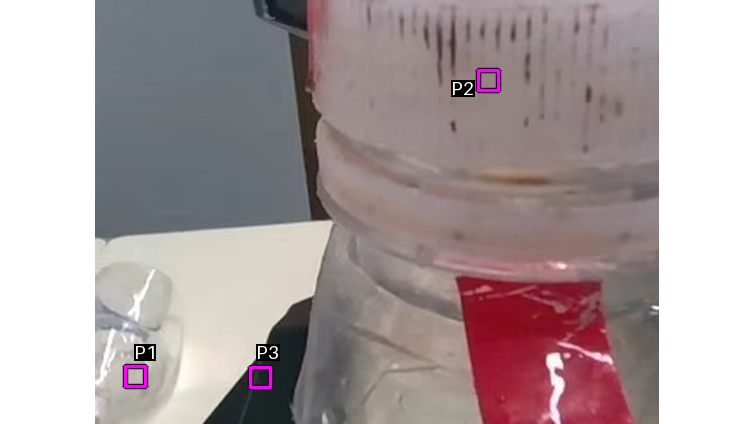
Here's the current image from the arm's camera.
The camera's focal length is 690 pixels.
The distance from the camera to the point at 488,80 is 0.05 m.
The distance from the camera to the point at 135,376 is 0.38 m.
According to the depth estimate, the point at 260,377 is 0.07 m from the camera.
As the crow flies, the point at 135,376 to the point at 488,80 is 0.37 m.
